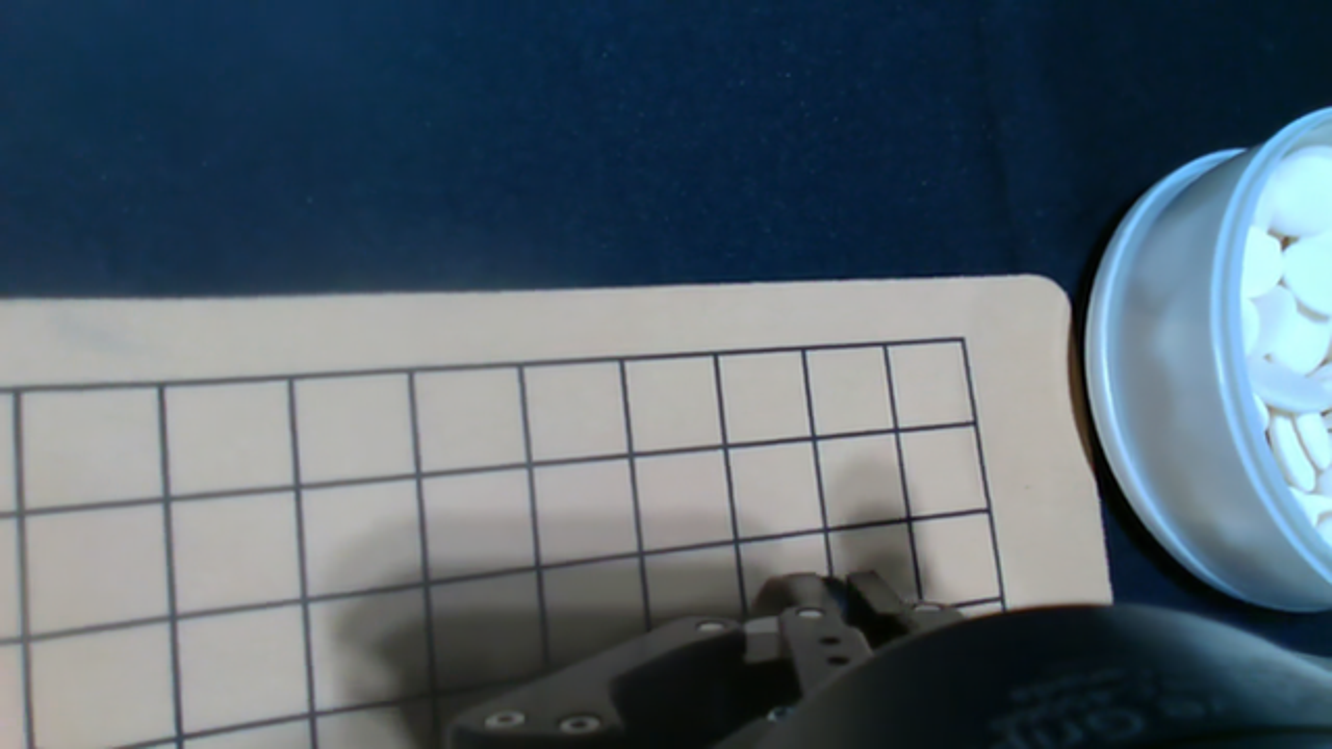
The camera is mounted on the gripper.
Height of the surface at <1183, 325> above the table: 4 cm
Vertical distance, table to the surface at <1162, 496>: 2 cm
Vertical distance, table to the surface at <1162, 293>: 3 cm
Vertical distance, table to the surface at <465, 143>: 0 cm
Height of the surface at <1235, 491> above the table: 4 cm
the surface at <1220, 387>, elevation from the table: 5 cm
